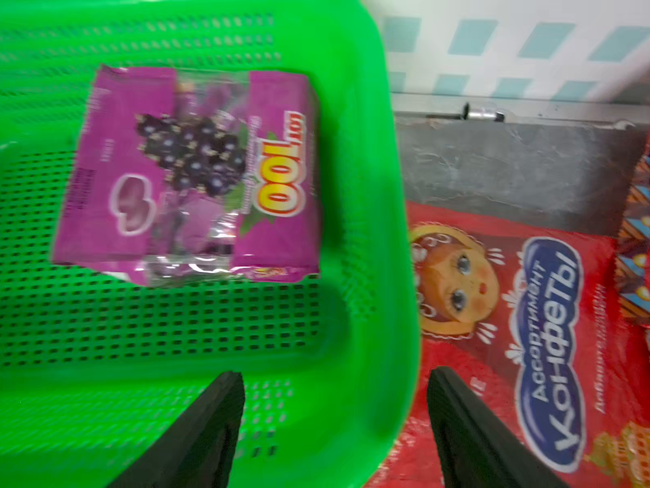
### With the least rotation, the arm should get the purple candy pack off the edge of the image. Should the camera yaw left or right?
Right.

### If the purple candy pack were pushed directly away from the centre of the photo, which way would it move in the image, left or right?
Left.

### Should a person facing the camera turn left to look at the green basket at x=85, y=358?
No.

